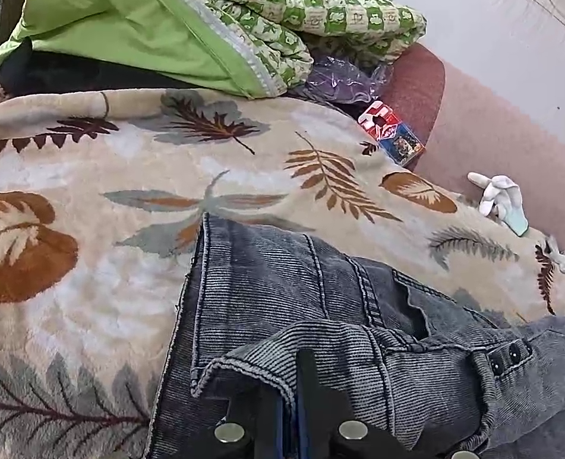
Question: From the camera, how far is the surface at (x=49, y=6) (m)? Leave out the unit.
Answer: 0.319

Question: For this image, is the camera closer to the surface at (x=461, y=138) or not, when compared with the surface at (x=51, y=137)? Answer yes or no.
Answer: no

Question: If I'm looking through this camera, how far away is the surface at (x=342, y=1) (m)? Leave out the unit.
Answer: 0.510

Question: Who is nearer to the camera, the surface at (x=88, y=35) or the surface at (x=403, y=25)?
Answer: surface at (x=88, y=35)

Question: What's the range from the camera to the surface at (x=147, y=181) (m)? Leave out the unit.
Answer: 0.309

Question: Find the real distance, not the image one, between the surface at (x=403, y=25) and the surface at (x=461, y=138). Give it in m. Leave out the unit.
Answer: 0.236

